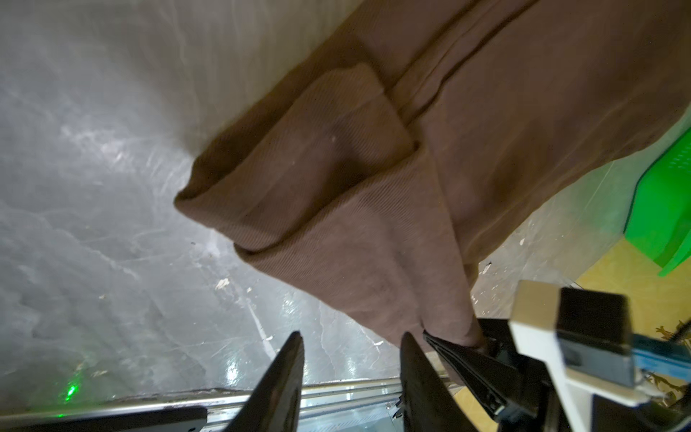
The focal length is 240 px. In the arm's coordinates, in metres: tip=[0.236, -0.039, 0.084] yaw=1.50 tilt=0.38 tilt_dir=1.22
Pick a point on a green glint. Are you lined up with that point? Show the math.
Green glint: pixel (71, 390)
Where the gripper would land: (303, 226)
Offset right in the picture ~ -0.159 m
Offset up in the picture ~ -0.080 m
Picture right, in the arm's axes = (cos(yaw), sin(yaw)) = (cos(1.50), sin(1.50)) = (0.071, 0.997)
Picture up, in the arm's axes = (-sin(yaw), cos(yaw)) = (-0.997, 0.071)
Move = offset right * picture right + offset up * picture up = -0.159 * (0.071, 0.997) + (-0.080) * (-0.997, 0.071) = (0.068, -0.164) m
Target = tip + move = (0.236, -0.039) + (0.068, -0.164) = (0.304, -0.203) m
Distance to move = sqrt(0.068**2 + (-0.164)**2) = 0.178 m
Lined up (within 0.02 m)? 0.178 >= 0.02, so no
